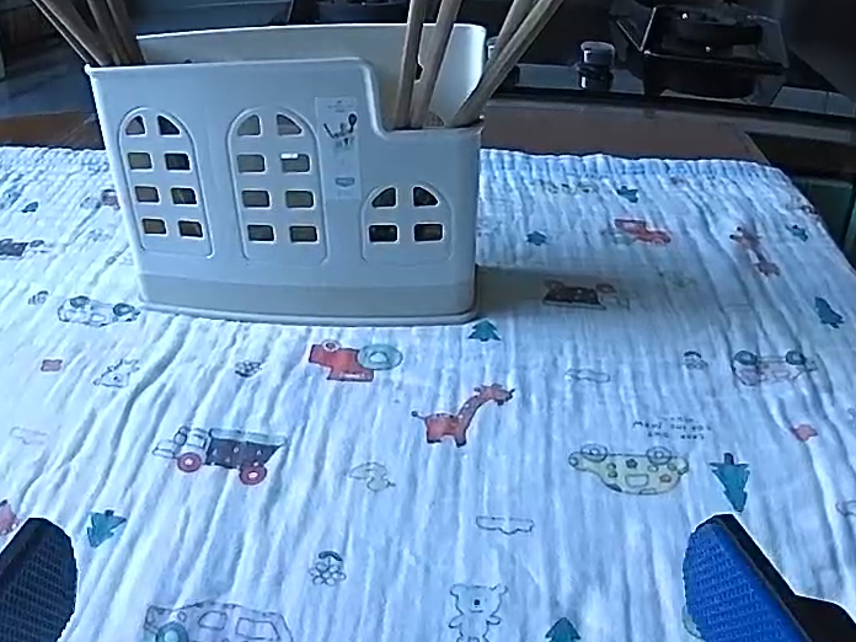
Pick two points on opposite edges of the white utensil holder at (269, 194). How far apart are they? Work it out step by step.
True size ≈ 15.5 cm
Edge pixels: (283, 26), (288, 320)
Apparent size = sqrt((288 - 283)^2 + (320 - 26)^2) = 294 px
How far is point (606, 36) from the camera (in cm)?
95.2
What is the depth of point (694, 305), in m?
0.398
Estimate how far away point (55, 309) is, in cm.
42.0
